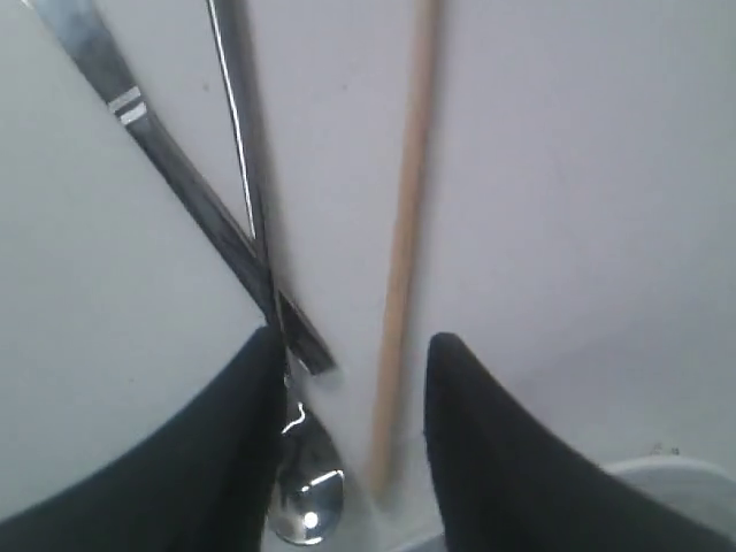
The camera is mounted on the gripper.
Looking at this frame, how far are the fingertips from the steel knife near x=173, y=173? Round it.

Something like 5 inches.

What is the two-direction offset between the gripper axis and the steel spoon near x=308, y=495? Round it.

Shift 1 inch to the left and 3 inches down.

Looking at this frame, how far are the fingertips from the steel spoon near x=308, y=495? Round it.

Something like 4 inches.

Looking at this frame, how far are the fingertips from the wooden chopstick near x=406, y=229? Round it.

Something like 4 inches.

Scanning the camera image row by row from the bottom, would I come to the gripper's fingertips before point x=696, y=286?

Yes.

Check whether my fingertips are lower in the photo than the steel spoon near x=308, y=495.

No.

